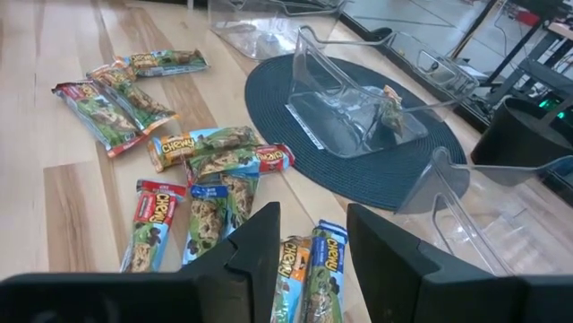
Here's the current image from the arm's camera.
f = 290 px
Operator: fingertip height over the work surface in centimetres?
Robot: 15.9
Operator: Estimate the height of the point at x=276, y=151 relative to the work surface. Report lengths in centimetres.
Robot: 1.6
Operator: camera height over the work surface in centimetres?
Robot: 24.3
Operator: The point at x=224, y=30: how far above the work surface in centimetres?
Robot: 1.6
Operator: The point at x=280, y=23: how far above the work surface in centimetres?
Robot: 5.7
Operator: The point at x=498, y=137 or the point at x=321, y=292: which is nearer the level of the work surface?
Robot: point at x=321, y=292
